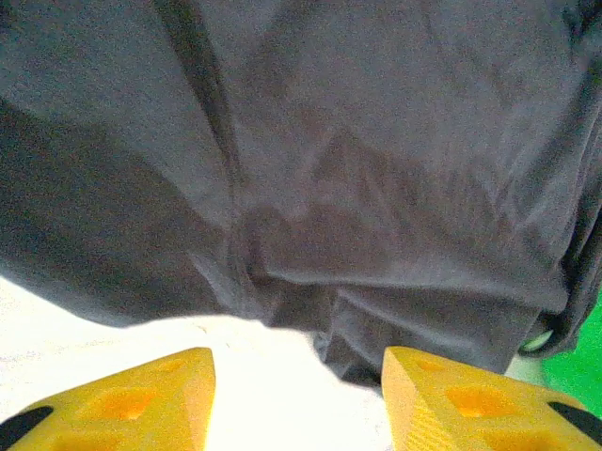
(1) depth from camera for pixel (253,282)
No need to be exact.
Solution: 21 centimeters.
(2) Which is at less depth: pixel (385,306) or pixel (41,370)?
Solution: Pixel (41,370).
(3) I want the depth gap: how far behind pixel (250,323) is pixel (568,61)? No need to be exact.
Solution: 6 centimeters.
